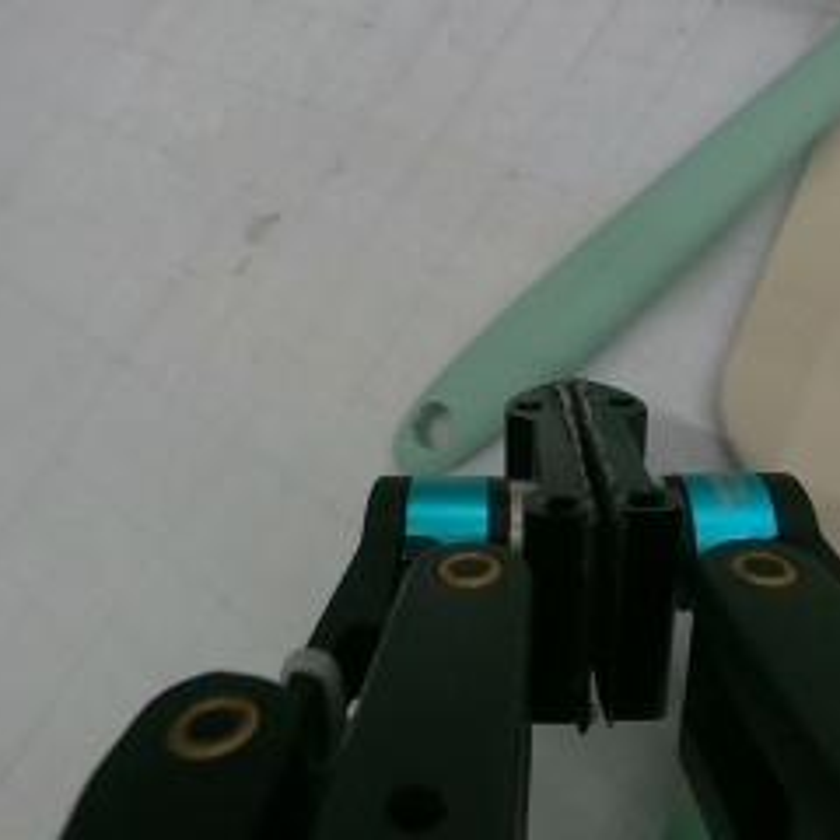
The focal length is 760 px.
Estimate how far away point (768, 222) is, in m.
0.120
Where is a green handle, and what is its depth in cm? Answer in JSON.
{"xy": [596, 288], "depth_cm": 11.6}
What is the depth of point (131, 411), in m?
0.156
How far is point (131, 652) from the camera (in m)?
0.134
